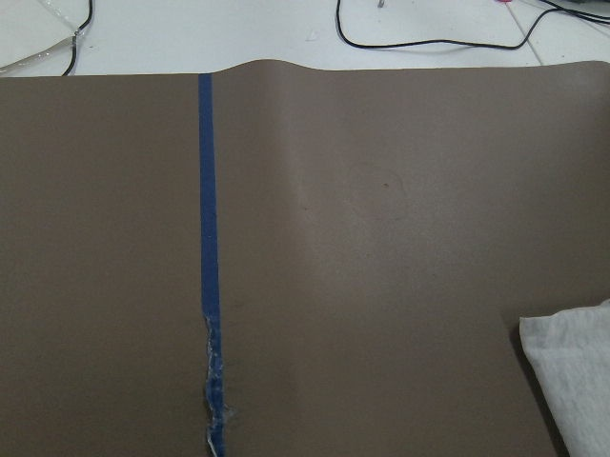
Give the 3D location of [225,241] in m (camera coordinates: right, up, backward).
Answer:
(-0.049, -0.006, -0.273)

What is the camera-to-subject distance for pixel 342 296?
0.26 metres

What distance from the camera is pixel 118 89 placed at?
13.03 inches

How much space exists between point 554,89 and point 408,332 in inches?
10.32

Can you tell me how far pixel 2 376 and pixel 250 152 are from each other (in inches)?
7.62

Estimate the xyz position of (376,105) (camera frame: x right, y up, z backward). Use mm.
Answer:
(55, 98, -345)

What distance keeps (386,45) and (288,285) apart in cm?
40.6

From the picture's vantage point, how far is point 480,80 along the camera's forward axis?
1.215 feet

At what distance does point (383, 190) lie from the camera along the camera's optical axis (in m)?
0.30

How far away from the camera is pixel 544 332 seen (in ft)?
0.85

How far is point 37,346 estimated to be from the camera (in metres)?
0.23

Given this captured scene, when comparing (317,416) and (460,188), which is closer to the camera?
(317,416)

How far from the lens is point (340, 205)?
0.966ft

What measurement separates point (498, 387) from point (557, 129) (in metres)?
0.22

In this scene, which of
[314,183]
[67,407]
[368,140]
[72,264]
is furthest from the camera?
[368,140]

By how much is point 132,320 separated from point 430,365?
16.6cm

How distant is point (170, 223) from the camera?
0.28 metres

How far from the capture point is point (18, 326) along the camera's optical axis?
238 millimetres

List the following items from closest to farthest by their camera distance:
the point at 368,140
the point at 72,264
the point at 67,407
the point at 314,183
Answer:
the point at 67,407, the point at 72,264, the point at 314,183, the point at 368,140

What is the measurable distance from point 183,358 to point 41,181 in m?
0.15

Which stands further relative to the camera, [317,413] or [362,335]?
[362,335]

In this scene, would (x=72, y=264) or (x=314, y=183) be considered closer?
(x=72, y=264)

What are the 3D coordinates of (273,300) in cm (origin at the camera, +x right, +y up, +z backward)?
(-1.9, -4.0, -25.6)
